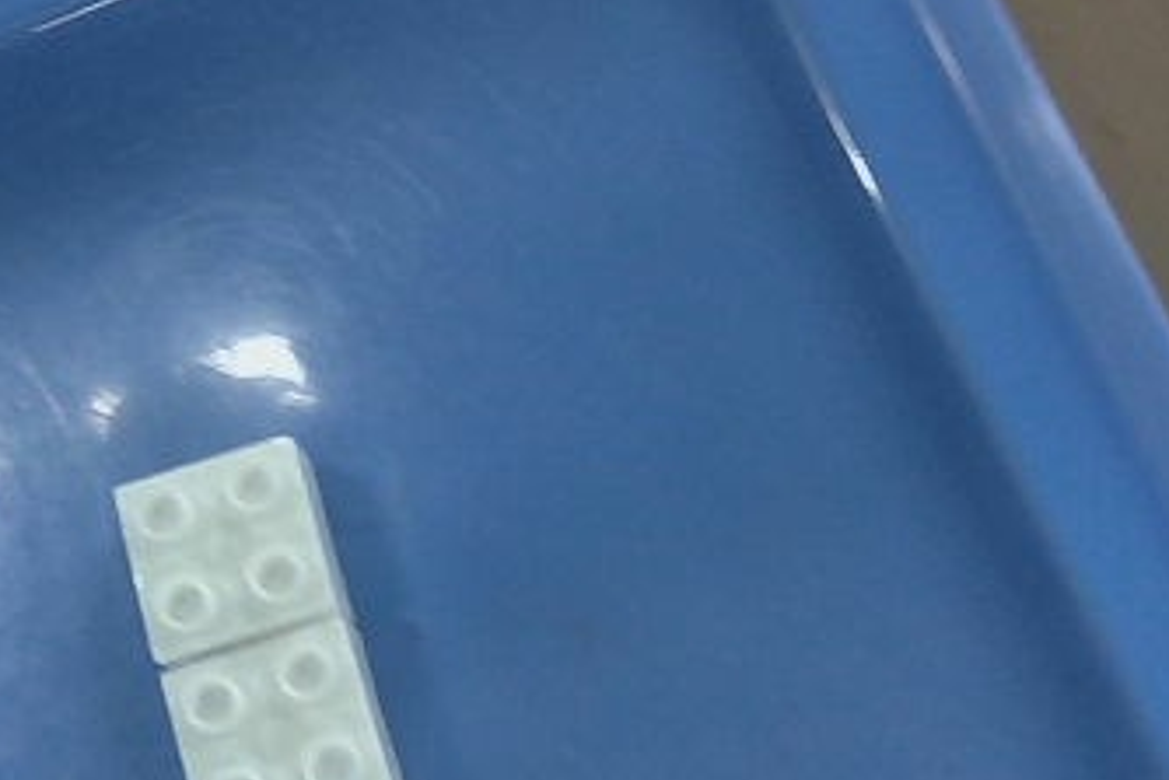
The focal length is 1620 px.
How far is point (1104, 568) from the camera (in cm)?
27.0
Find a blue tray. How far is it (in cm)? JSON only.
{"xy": [481, 82], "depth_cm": 31.2}
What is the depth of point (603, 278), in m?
0.299
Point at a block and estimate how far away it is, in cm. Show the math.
Location: (278, 722)
Edge pixels: (183, 768), (376, 707)
Apparent size = √((376 − 183)² + (768 − 707)²) = 202 px
True size ≈ 3.3 cm
Depth = focal length × true size ÷ apparent size = 1620 × 3.3 ÷ 202 = 26.5 cm
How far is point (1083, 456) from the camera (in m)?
0.268
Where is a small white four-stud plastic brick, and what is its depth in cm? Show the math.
Location: (239, 589)
Edge pixels: (167, 673), (348, 619)
Apparent size = √((348 − 167)² + (673 − 619)²) = 189 px
True size ≈ 3.1 cm
Depth = focal length × true size ÷ apparent size = 1620 × 3.1 ÷ 189 = 26.6 cm
